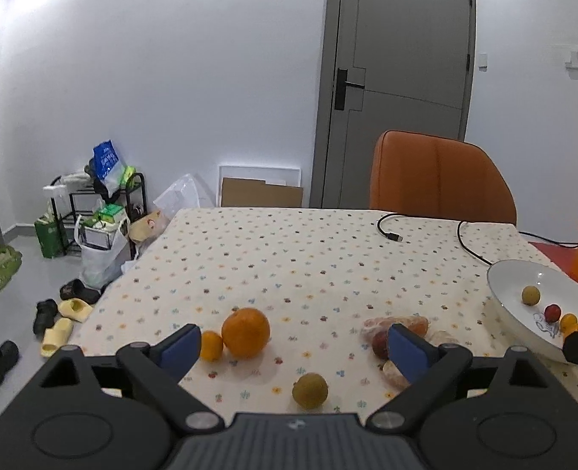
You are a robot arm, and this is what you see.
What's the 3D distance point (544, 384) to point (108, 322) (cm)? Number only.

33.2

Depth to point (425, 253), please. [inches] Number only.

17.7

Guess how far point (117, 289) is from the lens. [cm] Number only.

32.3

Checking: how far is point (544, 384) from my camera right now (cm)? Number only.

5.8

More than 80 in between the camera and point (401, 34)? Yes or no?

No.

